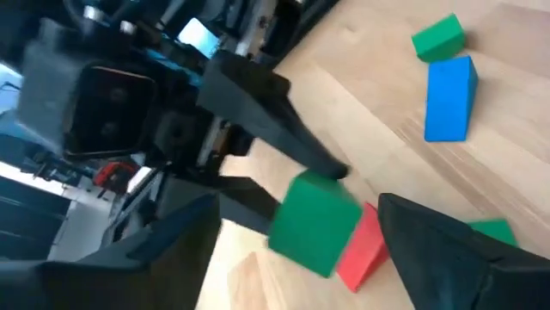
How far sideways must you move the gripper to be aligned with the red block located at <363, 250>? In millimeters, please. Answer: 53 to the right
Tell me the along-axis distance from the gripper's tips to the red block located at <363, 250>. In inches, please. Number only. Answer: 3
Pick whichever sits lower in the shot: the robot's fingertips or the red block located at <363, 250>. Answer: the red block located at <363, 250>
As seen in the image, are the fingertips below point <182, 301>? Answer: no
